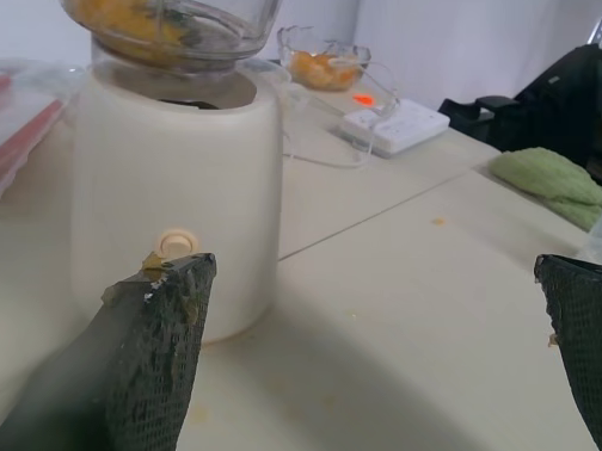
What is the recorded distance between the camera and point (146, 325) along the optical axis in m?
0.068

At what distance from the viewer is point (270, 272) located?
32.8 centimetres

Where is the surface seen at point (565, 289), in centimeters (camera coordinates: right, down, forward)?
(5.0, 1.2, 8.5)

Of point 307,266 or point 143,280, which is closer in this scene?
point 143,280

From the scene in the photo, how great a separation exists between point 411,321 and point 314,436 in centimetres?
12.8

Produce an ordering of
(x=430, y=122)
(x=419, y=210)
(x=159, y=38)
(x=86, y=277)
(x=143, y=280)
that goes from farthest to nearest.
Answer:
(x=430, y=122), (x=419, y=210), (x=86, y=277), (x=159, y=38), (x=143, y=280)

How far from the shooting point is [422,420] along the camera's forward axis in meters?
0.283

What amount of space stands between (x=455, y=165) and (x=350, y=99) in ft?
0.733

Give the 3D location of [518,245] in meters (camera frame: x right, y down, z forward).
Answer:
(0.230, 0.021, 0.481)

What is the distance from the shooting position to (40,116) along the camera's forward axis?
473 millimetres

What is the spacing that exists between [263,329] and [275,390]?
5.1cm

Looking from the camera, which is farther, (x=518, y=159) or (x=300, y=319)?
(x=518, y=159)

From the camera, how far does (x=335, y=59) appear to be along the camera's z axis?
0.785 m

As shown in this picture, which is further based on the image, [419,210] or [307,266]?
[419,210]

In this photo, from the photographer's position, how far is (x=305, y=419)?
27.3 cm

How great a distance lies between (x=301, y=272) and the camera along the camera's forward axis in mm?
382

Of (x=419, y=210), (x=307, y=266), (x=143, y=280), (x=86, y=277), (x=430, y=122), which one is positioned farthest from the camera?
(x=430, y=122)

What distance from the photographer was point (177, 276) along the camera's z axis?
83mm

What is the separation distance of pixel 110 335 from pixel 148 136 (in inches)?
7.71

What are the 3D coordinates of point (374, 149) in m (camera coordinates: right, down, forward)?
(0.094, -0.098, 0.602)

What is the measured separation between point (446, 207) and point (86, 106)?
0.385m

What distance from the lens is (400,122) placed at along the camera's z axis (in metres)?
0.652

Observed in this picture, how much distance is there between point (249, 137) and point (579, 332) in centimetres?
20.8
